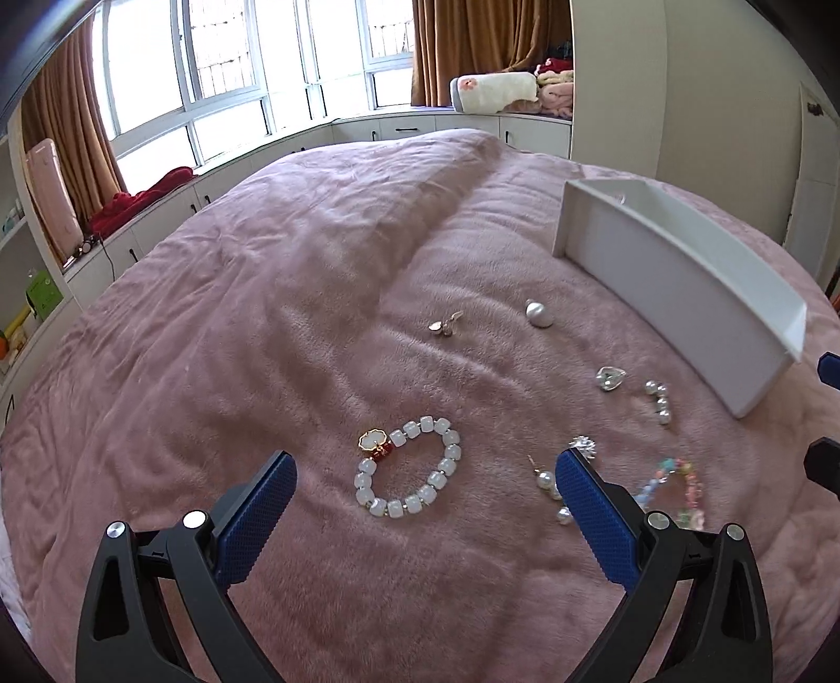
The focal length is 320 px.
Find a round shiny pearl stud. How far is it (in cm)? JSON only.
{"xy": [538, 314], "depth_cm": 26.2}
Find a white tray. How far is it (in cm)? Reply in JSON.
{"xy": [666, 283], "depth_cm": 23.1}
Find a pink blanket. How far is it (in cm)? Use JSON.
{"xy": [275, 323], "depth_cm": 25.5}
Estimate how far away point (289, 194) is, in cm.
61.2
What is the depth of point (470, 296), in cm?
28.3
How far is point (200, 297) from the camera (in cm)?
37.3
